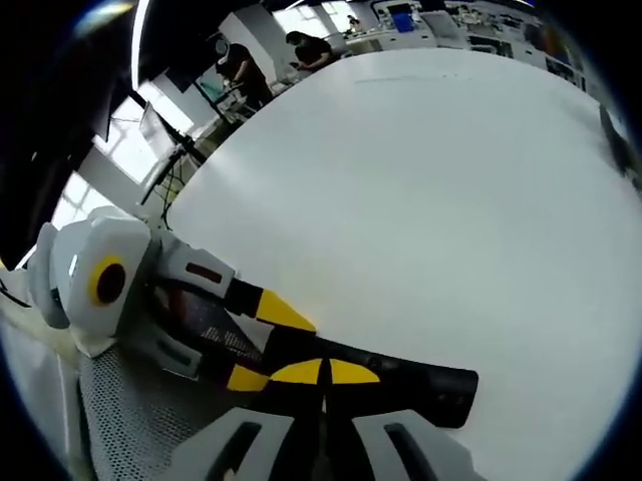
- What is the depth value of pixel 412,309? Roughly is fine.
- It's about 137 millimeters away.
- Which of pixel 446,168 and pixel 284,316 is at the greater distance from the camera?
- Pixel 446,168 is further away.
- Say the depth of pixel 377,190. Roughly is fine.
- About 202 millimeters.
- Give me the difference in range between pixel 429,211 and pixel 448,263, the first being farther. Roughly is fine.
- Pixel 429,211 sits 26 millimeters further back.
- i need the depth for pixel 292,156
Roughly is fine.
- That's 317 millimeters.
